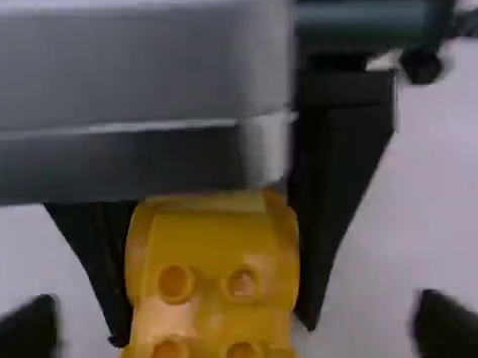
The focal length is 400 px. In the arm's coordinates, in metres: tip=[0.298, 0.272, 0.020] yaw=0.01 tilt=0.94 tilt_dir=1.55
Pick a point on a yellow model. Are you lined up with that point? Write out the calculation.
Yellow model: pixel (212, 262)
Going straight down, the gripper lands at: (236, 321)
Gap right in the picture: about -0.006 m
Gap up in the picture: about 0.014 m
Picture right, in the arm's axes = (cos(yaw), sin(yaw)) = (cos(0.01), sin(0.01)) = (1.000, 0.010)
Picture up, in the arm's axes = (-sin(yaw), cos(yaw)) = (-0.010, 1.000)
Move = gap right * picture right + gap up * picture up = -0.006 * (1.000, 0.010) + 0.014 * (-0.010, 1.000) = (-0.006, 0.014) m
Target = tip + move = (0.298, 0.272) + (-0.006, 0.014) = (0.292, 0.286) m
Distance to move = sqrt((-0.006)^2 + 0.014^2) = 0.015 m
Lined up (within 0.02 m)? 0.015 < 0.02, so yes
